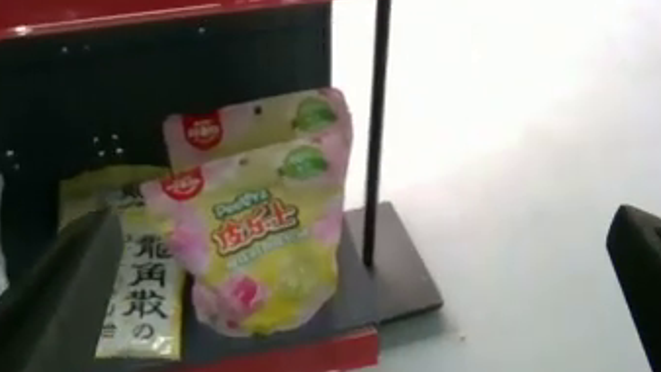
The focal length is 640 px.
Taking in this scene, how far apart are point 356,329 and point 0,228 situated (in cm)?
43.6

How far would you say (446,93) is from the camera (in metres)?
1.699

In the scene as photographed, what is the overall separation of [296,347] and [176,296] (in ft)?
0.445

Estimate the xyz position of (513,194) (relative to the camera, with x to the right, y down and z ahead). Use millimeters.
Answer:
(418, 24, 1477)

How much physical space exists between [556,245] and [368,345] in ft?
2.780

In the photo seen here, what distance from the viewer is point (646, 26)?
191.2cm

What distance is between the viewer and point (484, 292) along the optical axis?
1.292 metres

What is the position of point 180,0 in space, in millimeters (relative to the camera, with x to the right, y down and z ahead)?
(-76, -93, 339)

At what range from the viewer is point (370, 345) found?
0.661 meters

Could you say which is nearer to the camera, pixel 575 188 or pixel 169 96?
pixel 169 96

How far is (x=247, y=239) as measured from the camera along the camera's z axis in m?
0.581

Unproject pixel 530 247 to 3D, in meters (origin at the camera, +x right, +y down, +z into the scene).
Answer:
(0.431, 0.135, 1.377)

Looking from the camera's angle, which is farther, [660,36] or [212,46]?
[660,36]

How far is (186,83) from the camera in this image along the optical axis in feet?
2.485

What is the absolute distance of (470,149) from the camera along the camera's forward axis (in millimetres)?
1568

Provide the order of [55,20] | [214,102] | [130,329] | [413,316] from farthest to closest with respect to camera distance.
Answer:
[413,316] → [214,102] → [130,329] → [55,20]

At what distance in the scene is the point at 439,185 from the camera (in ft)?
4.874

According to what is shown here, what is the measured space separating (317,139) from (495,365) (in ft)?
2.628

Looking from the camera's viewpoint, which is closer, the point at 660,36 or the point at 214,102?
the point at 214,102

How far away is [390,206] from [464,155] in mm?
266

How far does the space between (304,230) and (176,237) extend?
0.116 metres

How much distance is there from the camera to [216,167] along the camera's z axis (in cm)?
53.3

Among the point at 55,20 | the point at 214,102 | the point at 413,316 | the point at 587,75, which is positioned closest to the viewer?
the point at 55,20
